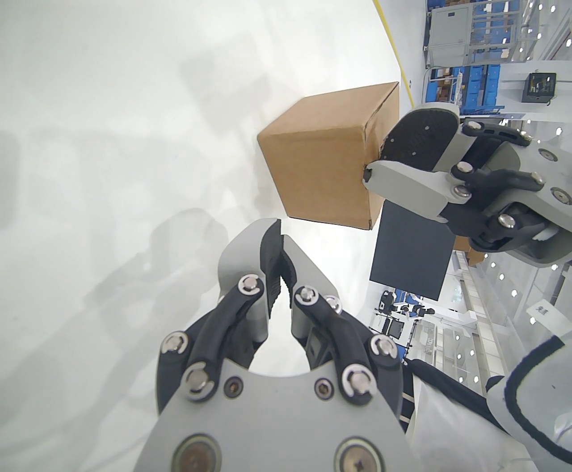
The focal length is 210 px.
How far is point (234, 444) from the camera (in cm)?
4.7
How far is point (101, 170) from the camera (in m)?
0.09
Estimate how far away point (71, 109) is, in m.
0.08
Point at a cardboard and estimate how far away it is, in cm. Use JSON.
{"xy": [318, 146], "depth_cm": 13.8}
